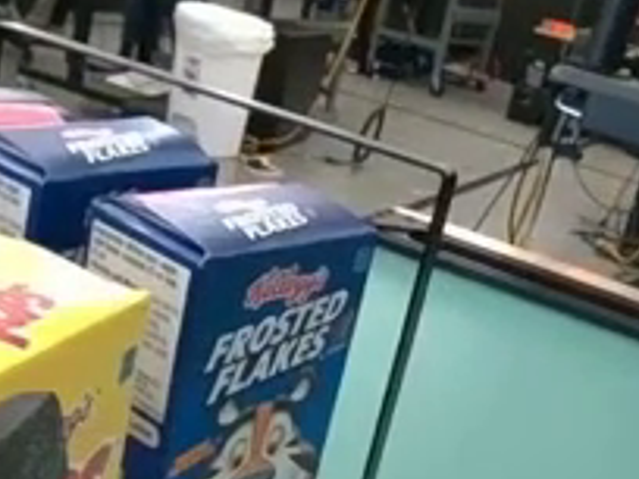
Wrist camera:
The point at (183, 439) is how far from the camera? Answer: 0.26 m
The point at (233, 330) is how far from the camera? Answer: 0.26 m
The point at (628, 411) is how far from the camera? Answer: 0.62 m
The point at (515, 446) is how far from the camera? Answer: 0.55 m
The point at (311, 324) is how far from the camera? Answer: 0.28 m
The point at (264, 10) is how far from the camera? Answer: 5.20 m
